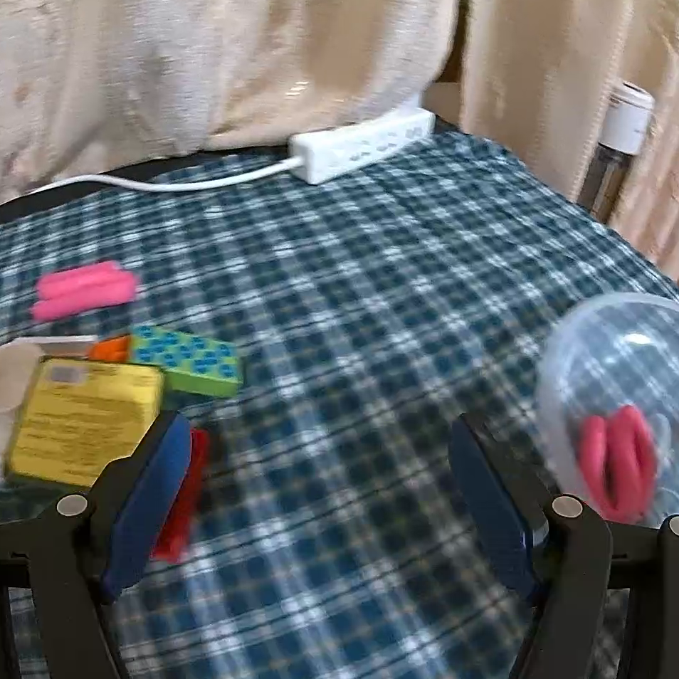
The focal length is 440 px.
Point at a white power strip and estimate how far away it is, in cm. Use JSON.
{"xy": [362, 146], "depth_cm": 42.5}
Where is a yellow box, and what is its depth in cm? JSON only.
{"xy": [81, 423], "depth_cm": 15.4}
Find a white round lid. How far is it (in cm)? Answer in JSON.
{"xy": [3, 384], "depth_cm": 18.5}
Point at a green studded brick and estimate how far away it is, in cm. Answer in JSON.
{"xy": [191, 363], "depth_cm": 22.2}
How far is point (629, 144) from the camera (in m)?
0.511
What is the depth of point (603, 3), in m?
0.356
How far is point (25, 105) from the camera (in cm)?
33.1
